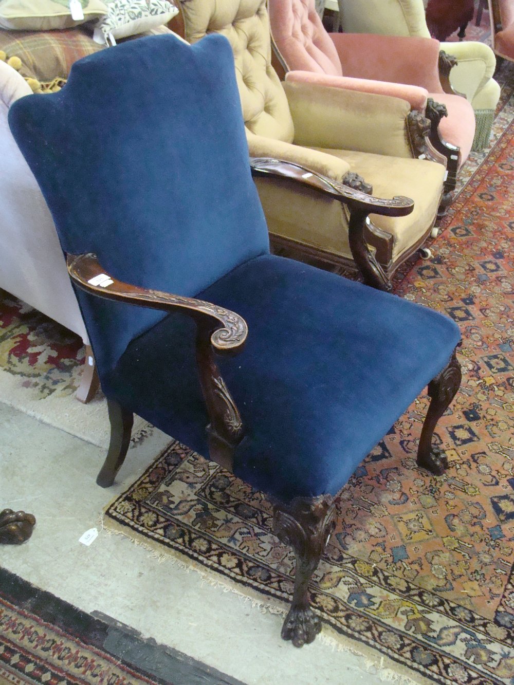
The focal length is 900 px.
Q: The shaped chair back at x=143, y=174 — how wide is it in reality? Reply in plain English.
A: I'd estimate 0.58 metres.
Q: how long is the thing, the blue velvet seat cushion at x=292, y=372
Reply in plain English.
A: I'd put the blue velvet seat cushion at x=292, y=372 at 0.70 metres.
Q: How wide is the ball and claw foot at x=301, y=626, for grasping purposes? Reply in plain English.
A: Approximately 0.08 metres.
